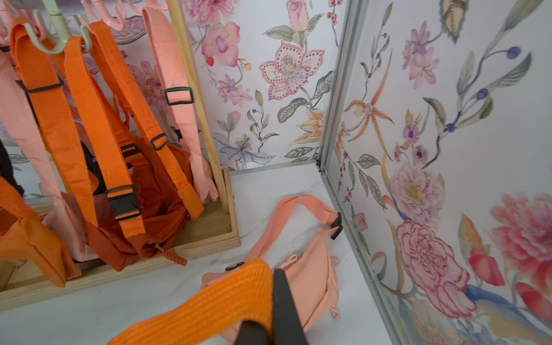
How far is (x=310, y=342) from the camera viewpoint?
45.3 centimetres

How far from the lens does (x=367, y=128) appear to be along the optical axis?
53.3cm

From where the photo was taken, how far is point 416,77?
0.372 metres

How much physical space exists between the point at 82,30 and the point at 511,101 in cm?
53.8

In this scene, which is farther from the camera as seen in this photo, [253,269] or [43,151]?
[43,151]

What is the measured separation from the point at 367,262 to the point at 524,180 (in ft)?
1.336

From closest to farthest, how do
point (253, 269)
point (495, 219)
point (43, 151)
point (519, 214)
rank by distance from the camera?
point (253, 269)
point (519, 214)
point (495, 219)
point (43, 151)

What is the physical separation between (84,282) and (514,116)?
79.7 centimetres

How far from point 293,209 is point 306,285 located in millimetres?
220

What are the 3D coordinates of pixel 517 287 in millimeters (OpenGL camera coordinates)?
(290, -128, -279)

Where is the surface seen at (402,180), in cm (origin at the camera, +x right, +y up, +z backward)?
(25.2, -1.4, -44.4)

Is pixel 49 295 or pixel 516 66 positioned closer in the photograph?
pixel 516 66

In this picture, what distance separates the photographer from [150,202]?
563mm

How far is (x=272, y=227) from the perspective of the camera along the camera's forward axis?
59.7 centimetres

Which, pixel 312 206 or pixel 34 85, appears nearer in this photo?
pixel 34 85

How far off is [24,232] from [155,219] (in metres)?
0.207

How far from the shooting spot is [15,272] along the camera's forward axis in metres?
0.519

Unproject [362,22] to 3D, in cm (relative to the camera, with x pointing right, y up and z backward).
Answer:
(19.7, 32.0, -48.4)

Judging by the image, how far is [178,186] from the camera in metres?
0.416

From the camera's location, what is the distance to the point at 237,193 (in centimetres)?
68.3

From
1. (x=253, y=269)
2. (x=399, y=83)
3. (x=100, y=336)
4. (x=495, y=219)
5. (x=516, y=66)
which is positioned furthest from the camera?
(x=100, y=336)

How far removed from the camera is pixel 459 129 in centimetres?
31.6

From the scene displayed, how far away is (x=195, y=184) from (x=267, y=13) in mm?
390
